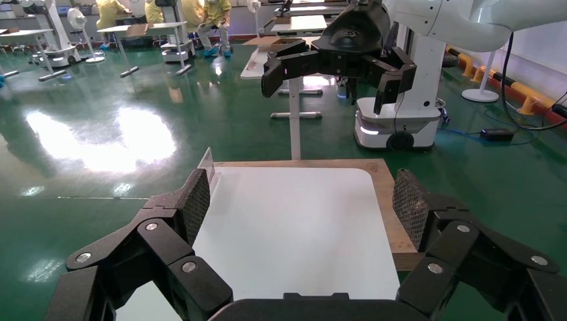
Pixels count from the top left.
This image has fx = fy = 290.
Give a pixel on any bare table, and its distance along the optical axis in meters.
<295, 228>, 0.76 metres
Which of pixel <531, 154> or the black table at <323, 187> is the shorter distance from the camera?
black table not visible
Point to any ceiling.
ceiling not found
